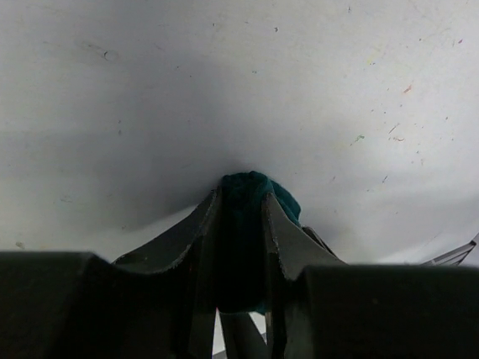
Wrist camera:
Please report the distance between the fingertips and the bundled dark green sock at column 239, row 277.
Answer:
0.034 m.
